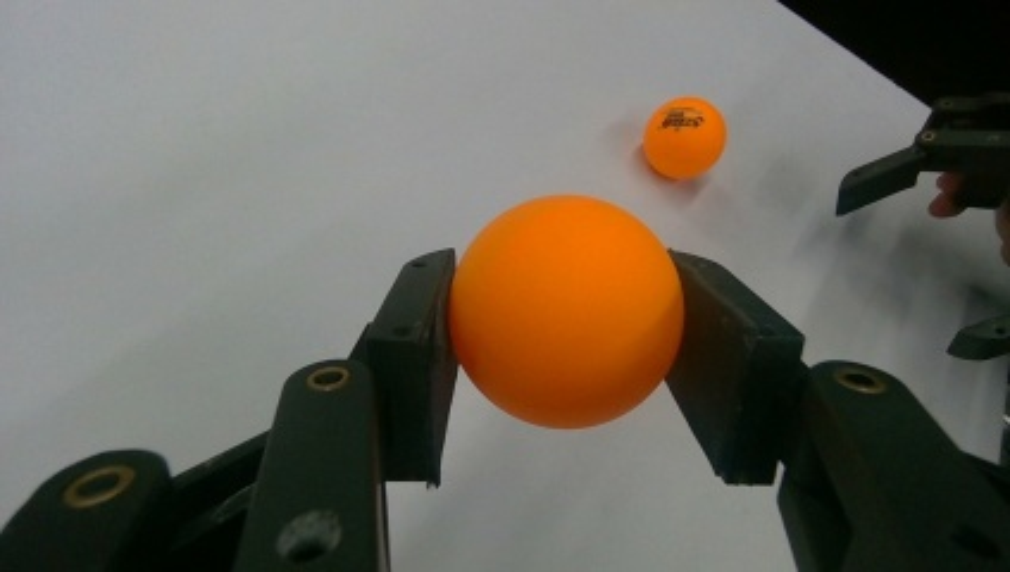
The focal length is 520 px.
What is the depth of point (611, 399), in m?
0.08
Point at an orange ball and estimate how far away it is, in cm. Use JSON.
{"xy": [565, 296], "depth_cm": 8.0}
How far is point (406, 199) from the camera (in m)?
0.22
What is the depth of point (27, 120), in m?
0.19
